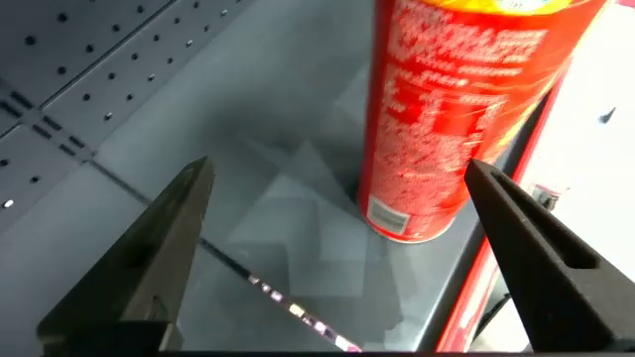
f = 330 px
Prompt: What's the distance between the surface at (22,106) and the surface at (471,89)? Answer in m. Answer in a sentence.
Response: The vector from the surface at (22,106) to the surface at (471,89) has a length of 0.288 m.

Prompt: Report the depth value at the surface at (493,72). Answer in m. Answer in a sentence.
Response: The estimated depth of the surface at (493,72) from the camera is 0.092 m.

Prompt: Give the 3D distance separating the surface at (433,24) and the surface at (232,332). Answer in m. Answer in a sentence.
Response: Measured point to point, the surface at (433,24) and the surface at (232,332) are 0.199 m apart.

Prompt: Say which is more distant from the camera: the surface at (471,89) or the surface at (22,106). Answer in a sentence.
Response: Depth comparison of the surface at (471,89) and the surface at (22,106): the farther is the surface at (22,106).

